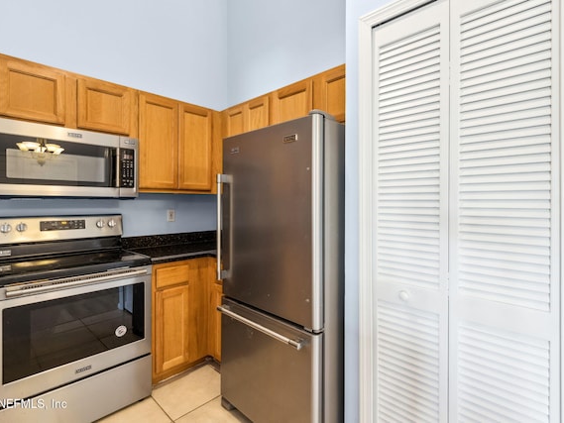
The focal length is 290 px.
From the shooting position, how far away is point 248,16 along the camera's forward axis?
272cm

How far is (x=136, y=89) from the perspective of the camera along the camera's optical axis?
224cm

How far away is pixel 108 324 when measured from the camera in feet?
5.89

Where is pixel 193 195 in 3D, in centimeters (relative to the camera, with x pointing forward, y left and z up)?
(284, 86, 15)

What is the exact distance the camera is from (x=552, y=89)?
2.88ft

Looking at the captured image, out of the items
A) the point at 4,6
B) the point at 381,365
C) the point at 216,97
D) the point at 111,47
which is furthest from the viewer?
the point at 216,97

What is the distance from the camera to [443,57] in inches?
42.6

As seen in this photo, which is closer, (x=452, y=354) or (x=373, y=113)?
(x=452, y=354)

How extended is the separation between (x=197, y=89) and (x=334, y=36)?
4.48ft

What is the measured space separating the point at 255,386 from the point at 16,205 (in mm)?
1924

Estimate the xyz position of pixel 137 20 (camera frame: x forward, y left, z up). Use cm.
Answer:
(240, 119, 158)

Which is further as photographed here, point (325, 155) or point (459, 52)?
point (325, 155)

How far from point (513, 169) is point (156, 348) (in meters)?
2.24

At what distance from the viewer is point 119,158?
6.51 ft

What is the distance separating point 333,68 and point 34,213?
2.21m

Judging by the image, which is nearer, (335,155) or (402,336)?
(402,336)

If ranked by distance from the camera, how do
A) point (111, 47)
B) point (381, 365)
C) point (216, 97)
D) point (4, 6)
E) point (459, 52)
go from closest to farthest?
point (459, 52) < point (381, 365) < point (4, 6) < point (111, 47) < point (216, 97)

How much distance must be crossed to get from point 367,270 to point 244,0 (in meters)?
2.77

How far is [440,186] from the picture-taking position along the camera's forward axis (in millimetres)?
1095

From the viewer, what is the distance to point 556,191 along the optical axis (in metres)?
0.88

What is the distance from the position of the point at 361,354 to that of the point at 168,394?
149cm

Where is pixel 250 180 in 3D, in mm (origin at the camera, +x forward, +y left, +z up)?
(1674, 181, 175)

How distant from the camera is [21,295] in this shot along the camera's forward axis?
1.47 metres
